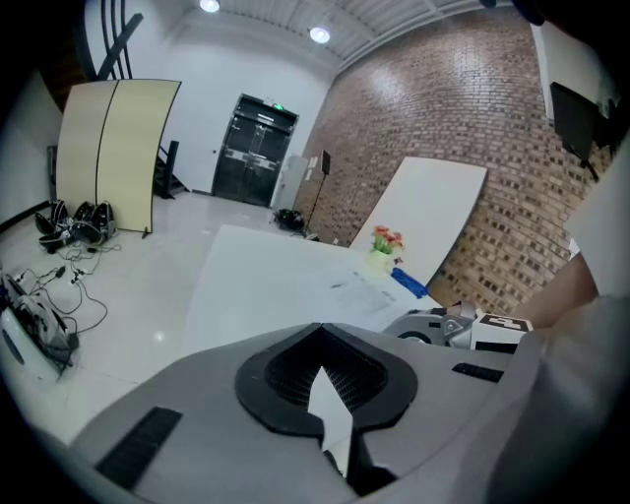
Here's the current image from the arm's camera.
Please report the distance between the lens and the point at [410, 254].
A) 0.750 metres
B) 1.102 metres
B
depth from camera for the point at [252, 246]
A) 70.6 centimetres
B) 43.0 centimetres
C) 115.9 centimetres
B
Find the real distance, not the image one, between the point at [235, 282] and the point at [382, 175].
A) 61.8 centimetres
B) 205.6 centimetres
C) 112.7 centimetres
B
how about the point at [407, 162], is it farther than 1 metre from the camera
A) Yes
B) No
A
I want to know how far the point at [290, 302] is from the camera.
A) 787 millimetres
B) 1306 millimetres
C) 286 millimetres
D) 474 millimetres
C
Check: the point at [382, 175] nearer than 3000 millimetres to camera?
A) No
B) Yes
B
